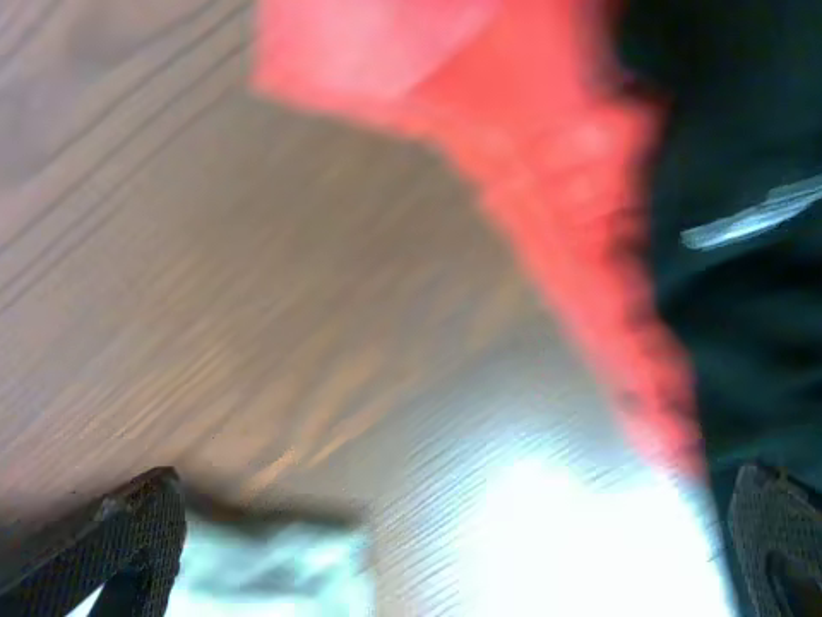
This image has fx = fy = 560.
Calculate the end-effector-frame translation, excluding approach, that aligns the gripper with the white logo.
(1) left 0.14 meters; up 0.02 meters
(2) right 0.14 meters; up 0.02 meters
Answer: 2
